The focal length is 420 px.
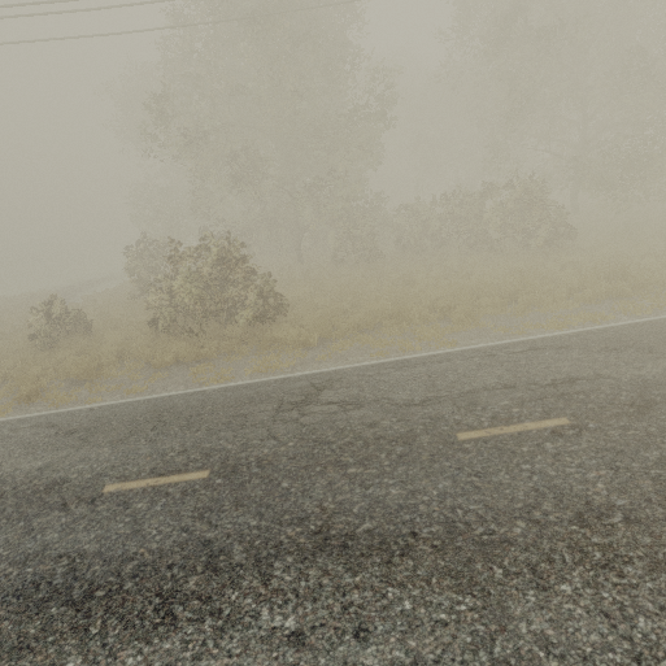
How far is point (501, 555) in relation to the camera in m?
4.77

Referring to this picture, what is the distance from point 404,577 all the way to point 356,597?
0.57 m

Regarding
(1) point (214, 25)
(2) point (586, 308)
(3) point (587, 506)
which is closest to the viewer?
(3) point (587, 506)

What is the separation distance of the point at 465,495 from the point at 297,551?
7.50 feet

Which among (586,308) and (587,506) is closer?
(587,506)

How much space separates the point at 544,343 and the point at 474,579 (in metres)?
6.63

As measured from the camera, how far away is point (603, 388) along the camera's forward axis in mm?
7493

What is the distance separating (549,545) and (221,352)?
33.6 ft

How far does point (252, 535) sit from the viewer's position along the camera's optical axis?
5482mm

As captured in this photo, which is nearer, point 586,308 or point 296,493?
point 296,493

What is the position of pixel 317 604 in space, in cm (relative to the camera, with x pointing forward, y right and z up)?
(453, -17, -289)

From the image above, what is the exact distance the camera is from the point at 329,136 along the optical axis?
19317 millimetres

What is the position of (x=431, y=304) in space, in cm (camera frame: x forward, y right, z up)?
(1398, 327, 98)

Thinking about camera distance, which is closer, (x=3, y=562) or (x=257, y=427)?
(x=3, y=562)

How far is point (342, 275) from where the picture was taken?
787 inches

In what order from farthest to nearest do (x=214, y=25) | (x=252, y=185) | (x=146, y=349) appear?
(x=252, y=185) → (x=214, y=25) → (x=146, y=349)

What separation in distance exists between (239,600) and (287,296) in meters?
13.2

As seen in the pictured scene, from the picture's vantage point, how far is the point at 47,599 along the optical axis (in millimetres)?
5018

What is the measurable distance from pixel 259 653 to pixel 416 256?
19.1 meters

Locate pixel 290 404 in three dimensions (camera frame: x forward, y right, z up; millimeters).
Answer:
(8681, -906, -1473)

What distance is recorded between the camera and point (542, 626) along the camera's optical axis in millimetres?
4058

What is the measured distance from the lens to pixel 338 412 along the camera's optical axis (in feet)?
26.4

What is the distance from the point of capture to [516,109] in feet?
67.5
